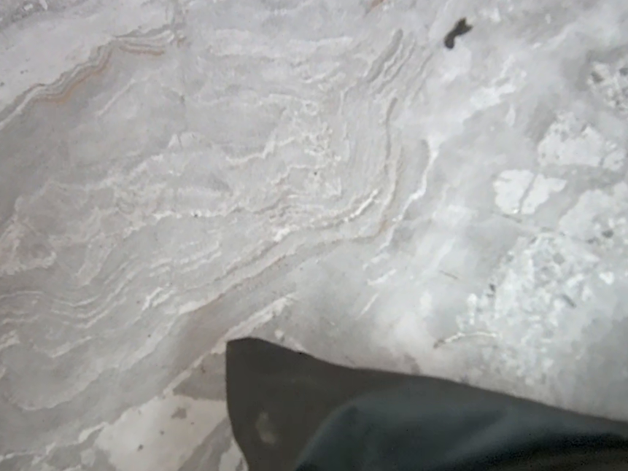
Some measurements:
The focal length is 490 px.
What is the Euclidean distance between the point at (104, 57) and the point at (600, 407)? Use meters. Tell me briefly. roughly 0.160 m
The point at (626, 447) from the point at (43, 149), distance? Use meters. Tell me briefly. ~0.173 m
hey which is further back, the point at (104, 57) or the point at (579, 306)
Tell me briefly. The point at (104, 57) is farther.
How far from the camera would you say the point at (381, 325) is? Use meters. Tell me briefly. 0.123 m or so.
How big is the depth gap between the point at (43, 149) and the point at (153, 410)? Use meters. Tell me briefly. Roughly 0.022 m farther from the camera.
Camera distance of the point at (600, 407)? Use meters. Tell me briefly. The point at (600, 407) sits about 0.114 m away.
